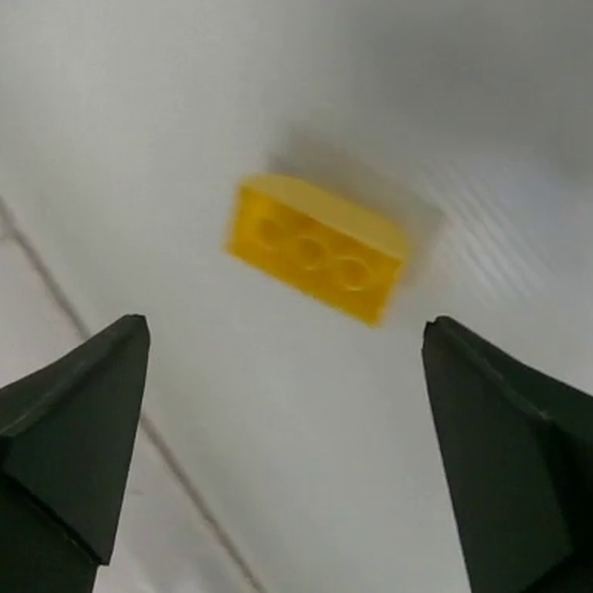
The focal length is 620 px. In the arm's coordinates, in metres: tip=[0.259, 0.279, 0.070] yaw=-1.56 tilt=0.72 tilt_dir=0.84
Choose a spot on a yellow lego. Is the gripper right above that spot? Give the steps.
Yellow lego: pixel (334, 248)
Going straight down, the gripper lands at: (391, 242)
Offset right in the image: about -0.019 m
Offset up in the image: about -0.005 m
Image right, in the arm's axes = (cos(yaw), sin(yaw)) = (cos(-1.56), sin(-1.56)) = (0.011, -1.000)
Image up, in the arm's axes = (-sin(yaw), cos(yaw)) = (1.000, 0.011)
Move = offset right * image right + offset up * image up = -0.019 * (0.011, -1.000) + (-0.005) * (1.000, 0.011) = (-0.005, 0.019) m
Goal = tip + move = (0.259, 0.279) + (-0.005, 0.019) = (0.254, 0.298) m
Distance to move = sqrt((-0.005)^2 + 0.019^2) = 0.01965 m
Lined up (within 0.02 m)? 0.01965 < 0.02, so yes
